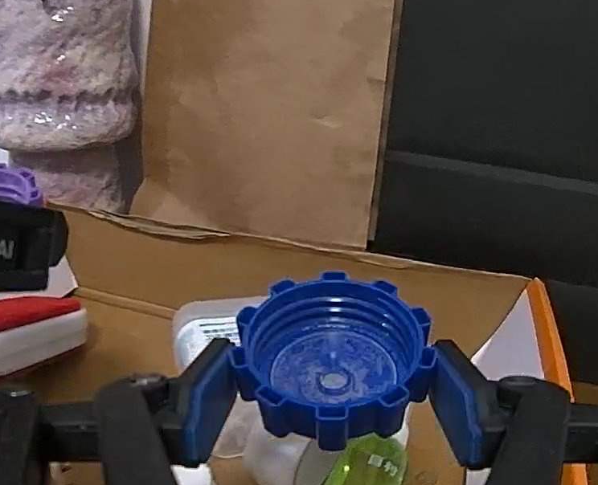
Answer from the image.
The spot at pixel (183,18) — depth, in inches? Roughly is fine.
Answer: Its depth is about 17 inches.
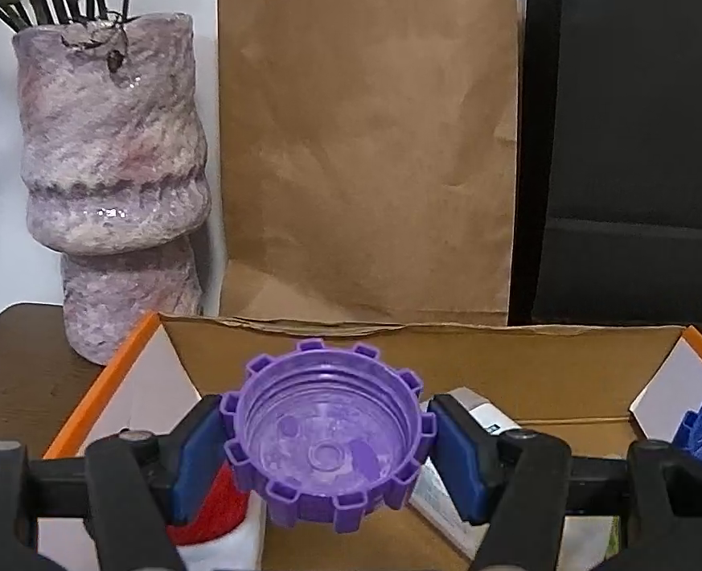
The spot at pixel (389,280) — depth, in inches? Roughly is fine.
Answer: Its depth is about 15 inches.
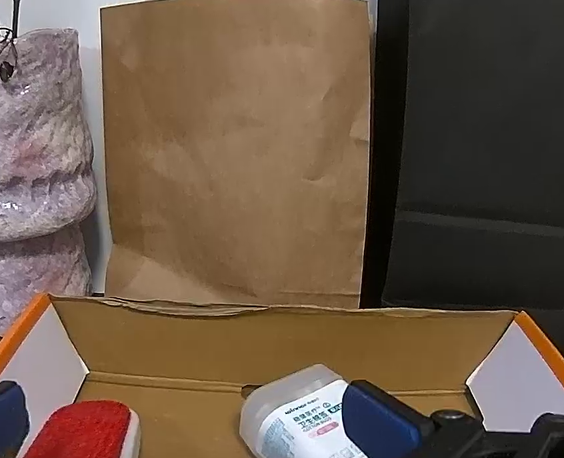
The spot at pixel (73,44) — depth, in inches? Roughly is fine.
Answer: Its depth is about 12 inches.
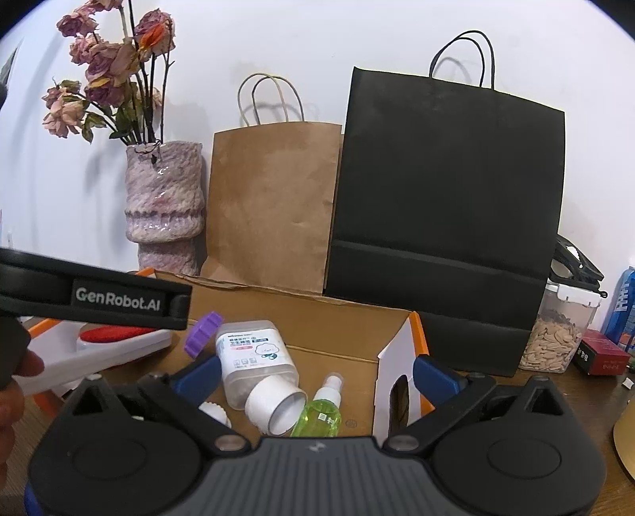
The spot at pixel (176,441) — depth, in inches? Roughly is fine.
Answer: Its depth is about 2 inches.
